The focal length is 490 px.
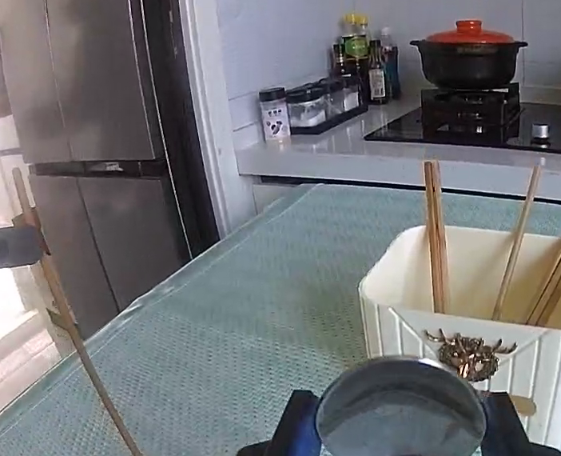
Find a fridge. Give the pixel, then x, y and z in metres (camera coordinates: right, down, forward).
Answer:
(87, 39), at (-0.495, -0.459, 1.087)

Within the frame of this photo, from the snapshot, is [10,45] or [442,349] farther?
[10,45]

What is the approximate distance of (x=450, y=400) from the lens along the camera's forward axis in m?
0.104

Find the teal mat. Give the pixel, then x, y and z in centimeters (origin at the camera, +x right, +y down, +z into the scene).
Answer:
(247, 295), at (-4.1, 8.1, 59.3)

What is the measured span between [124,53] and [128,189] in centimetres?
33.6

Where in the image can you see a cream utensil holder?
(483,315)

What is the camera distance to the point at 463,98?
94.6cm

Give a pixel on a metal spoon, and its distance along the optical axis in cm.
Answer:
[403, 419], 10.7 cm

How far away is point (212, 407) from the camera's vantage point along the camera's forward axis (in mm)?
424

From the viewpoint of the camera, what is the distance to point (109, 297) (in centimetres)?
151.6

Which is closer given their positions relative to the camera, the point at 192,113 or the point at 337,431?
the point at 337,431

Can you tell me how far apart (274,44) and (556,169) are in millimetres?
673

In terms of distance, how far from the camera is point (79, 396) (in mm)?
470

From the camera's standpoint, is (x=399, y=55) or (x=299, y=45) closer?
(x=299, y=45)

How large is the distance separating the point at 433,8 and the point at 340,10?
25.2 centimetres

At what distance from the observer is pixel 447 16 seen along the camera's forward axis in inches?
45.82

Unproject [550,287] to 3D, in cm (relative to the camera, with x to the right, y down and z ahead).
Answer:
(20.1, 4.3, 32.7)

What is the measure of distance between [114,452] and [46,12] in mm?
1222

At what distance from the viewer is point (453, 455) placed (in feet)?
0.338

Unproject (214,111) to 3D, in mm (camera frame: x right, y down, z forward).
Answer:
(-135, -225, 941)

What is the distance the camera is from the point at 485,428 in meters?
0.101
